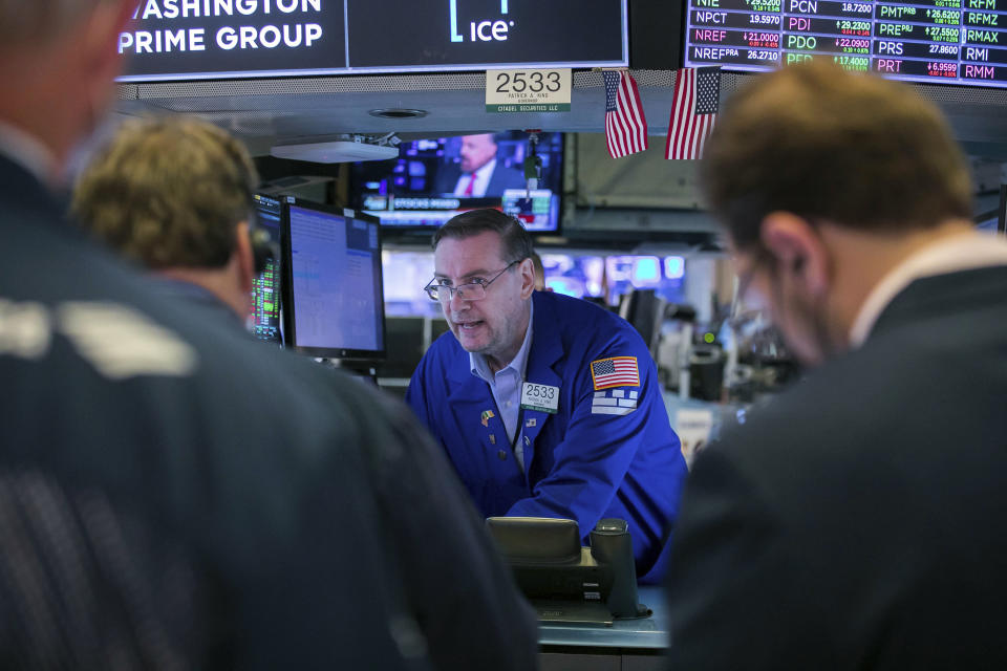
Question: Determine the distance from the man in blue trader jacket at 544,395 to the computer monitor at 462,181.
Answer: Straight line: 207 cm.

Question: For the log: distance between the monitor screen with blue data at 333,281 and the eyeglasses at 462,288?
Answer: 24 cm

